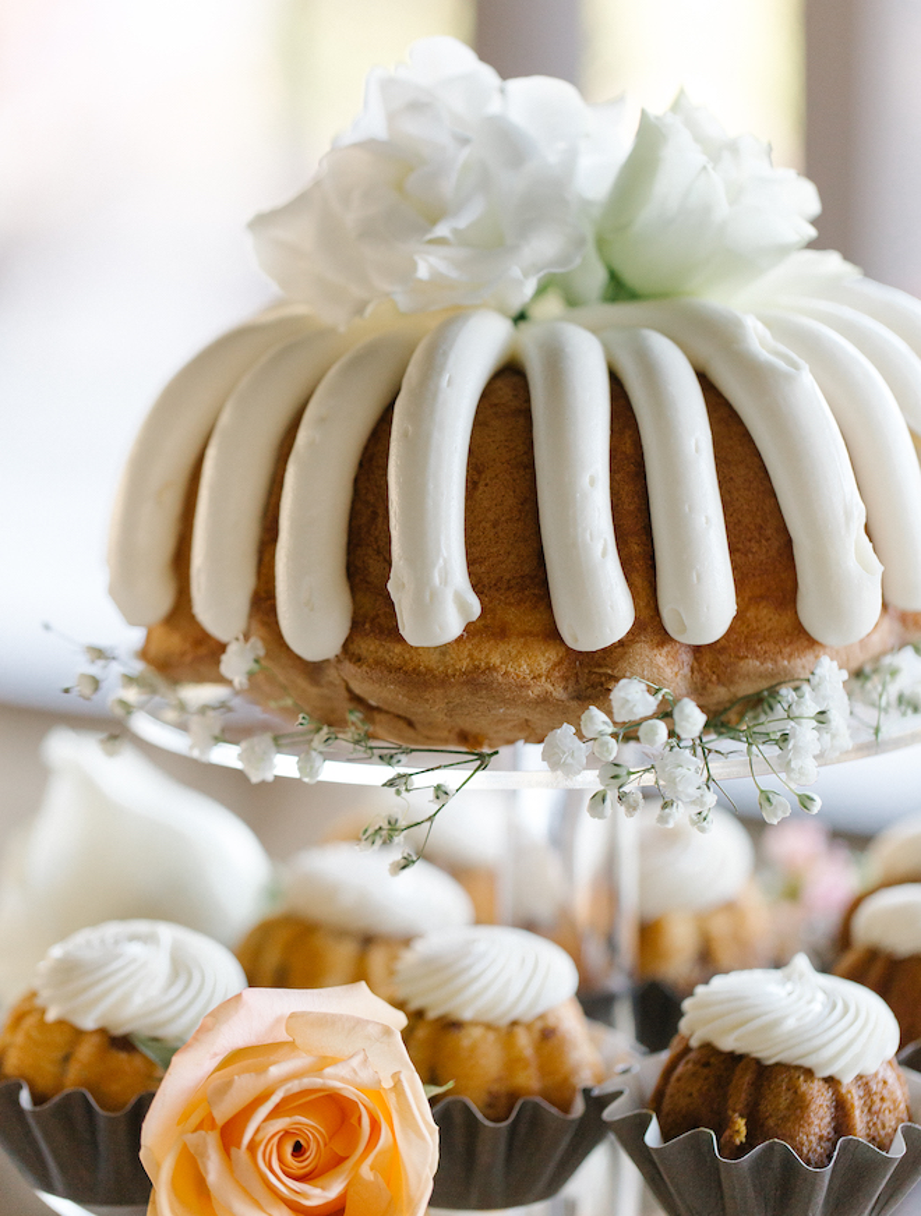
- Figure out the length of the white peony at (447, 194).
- I'd guess 94 mm.
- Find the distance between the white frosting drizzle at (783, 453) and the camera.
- Roughly 406 mm.
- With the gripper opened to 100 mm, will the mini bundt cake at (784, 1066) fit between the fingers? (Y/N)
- Y.
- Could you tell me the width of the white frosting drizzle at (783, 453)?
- Looks like 18 mm.
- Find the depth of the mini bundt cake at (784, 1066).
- Close to 423 mm.
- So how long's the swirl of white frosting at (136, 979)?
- I'd say 55 mm.
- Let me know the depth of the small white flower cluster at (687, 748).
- Estimated at 399 mm.
